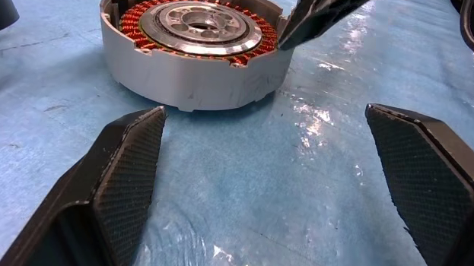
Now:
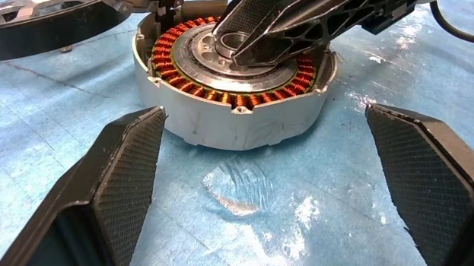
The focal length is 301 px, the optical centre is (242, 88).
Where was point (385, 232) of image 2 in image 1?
[369, 150]
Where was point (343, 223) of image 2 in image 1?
[337, 152]
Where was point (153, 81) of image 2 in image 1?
[142, 52]
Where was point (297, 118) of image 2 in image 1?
[279, 70]
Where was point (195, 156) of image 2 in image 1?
[189, 126]
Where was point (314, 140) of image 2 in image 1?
[287, 95]
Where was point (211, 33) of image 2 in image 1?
[174, 8]
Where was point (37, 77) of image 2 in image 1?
out of view
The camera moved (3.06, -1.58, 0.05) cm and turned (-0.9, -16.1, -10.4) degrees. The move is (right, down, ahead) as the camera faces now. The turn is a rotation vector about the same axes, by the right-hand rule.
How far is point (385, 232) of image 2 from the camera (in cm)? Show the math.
In image 1: (369, 150)
Lens distortion: small
Without the rotation = (369, 150) rotated by (0.9, 16.1, 10.4) degrees = (468, 190)
Parallax in x = 468 − 385 = 83 px
Pixels from centre = 468 − 242 = 226 px
Depth = (focal length × move right − pixels from centre × move ahead) ÷ parallax = (301 × 3.06 − 226 × 0.05) ÷ 83 = (921.06 − 11.3) ÷ 83 = 909.76 ÷ 83 = 11.0 cm
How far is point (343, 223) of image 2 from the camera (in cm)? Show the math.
In image 1: (337, 152)
Lens distortion: small
Without the rotation = (337, 152) rotated by (0.9, 16.1, 10.4) degrees = (425, 182)
Parallax in x = 425 − 343 = 82 px
Pixels from centre = 425 − 242 = 183 px
Depth = (focal length × move right − pixels from centre × move ahead) ÷ parallax = (301 × 3.06 − 183 × 0.05) ÷ 82 = (921.06 − 9.15) ÷ 82 = 911.91 ÷ 82 = 11.1 cm
